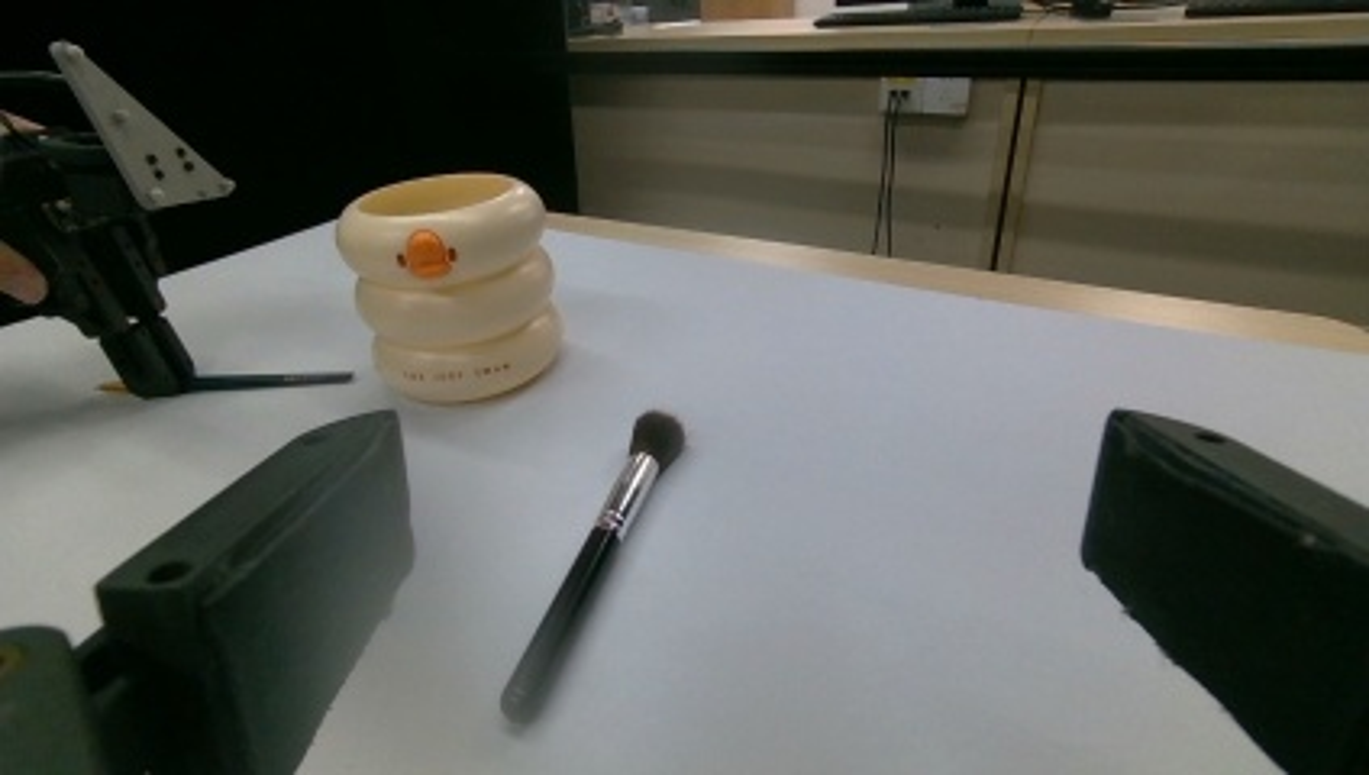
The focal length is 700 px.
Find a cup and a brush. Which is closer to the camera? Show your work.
Cup: pixel (450, 282), depth ~ 32.4 cm
Brush: pixel (598, 547), depth ~ 25.4 cm
Comparison: 25.4 < 32.4
Closer: brush
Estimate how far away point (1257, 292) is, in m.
1.313
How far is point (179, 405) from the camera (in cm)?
38.4
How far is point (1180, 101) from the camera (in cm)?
123.8
